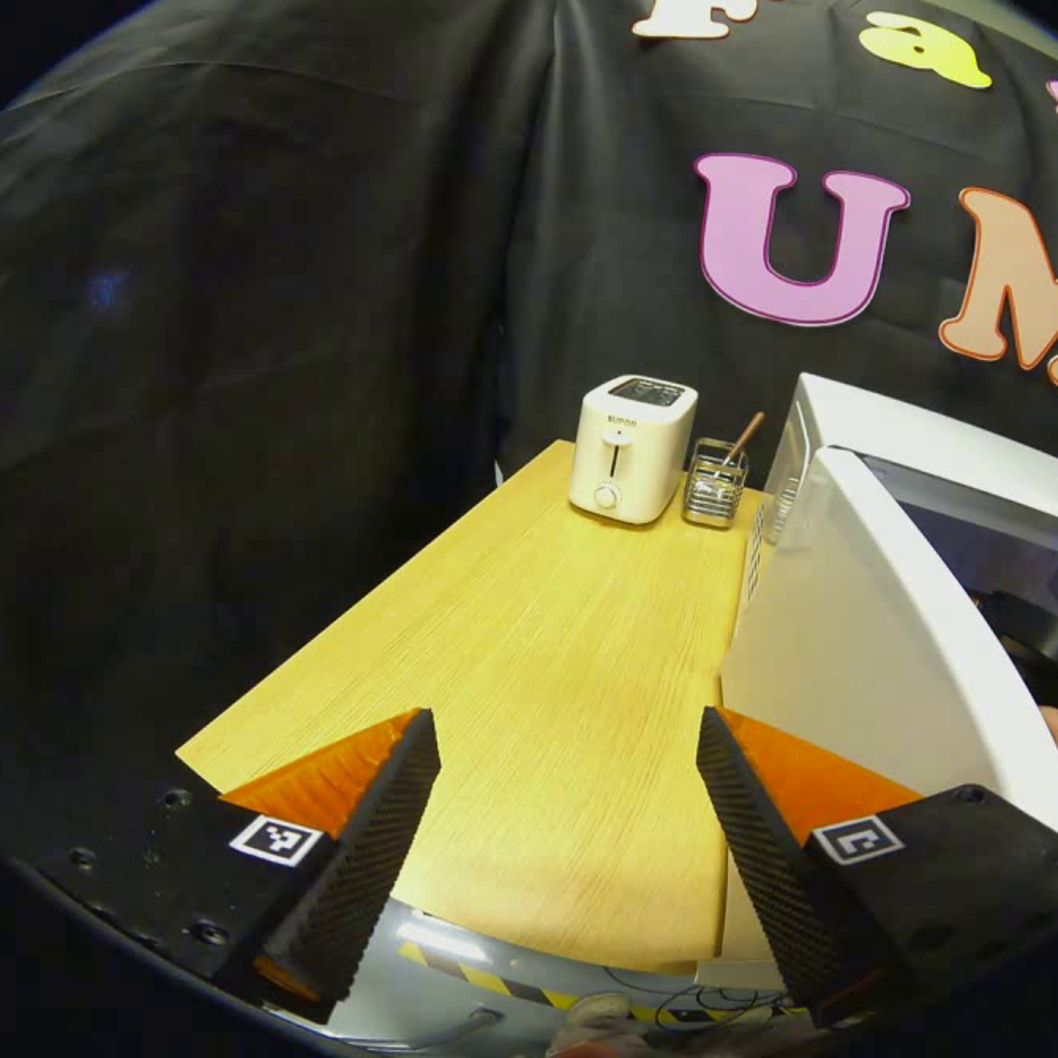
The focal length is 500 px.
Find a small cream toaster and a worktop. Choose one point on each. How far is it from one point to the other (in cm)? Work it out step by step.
Small cream toaster: at (632, 450), depth ~ 59.3 cm
Worktop: at (540, 679), depth ~ 39.3 cm
Difference in the image plane ~ 25.5 cm
Depth difference = 59.3 - 39.3 = 20.0 cm
Total distance = sqrt(difference in the image plane**2 + depth difference**2) = sqrt(25.5**2 + 20.0**2) = 32.4 cm
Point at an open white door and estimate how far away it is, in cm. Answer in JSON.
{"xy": [881, 664], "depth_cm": 17.5}
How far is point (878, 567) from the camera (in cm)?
19.9
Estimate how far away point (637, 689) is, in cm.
39.4
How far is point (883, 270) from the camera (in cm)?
56.0
